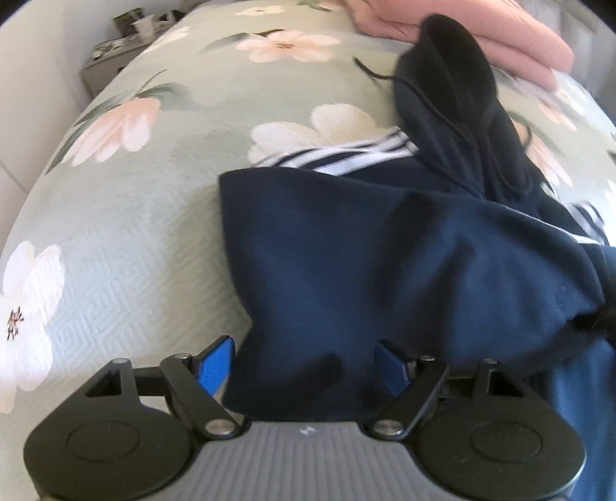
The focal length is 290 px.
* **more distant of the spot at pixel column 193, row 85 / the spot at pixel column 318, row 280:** the spot at pixel column 193, row 85
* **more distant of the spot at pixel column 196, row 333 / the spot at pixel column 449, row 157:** the spot at pixel column 449, row 157
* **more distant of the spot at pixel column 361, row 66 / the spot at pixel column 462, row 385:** the spot at pixel column 361, row 66
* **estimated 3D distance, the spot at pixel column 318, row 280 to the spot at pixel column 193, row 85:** 386 mm
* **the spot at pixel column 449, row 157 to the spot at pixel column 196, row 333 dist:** 289 mm
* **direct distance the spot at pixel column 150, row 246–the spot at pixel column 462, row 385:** 252 mm
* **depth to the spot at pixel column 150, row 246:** 231 mm
